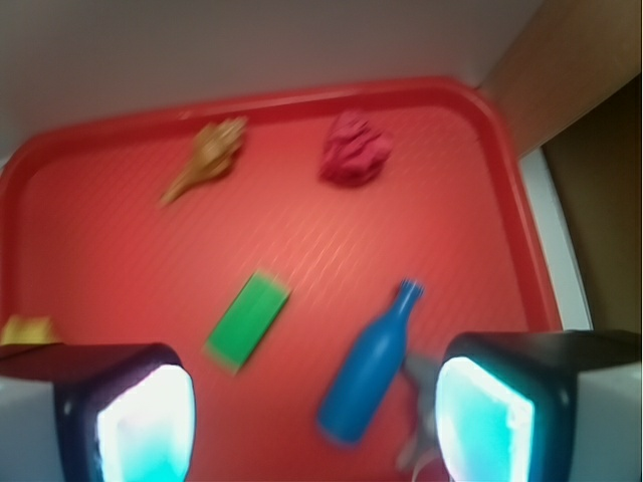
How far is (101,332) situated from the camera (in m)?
0.224

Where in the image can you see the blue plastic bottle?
[370, 367]
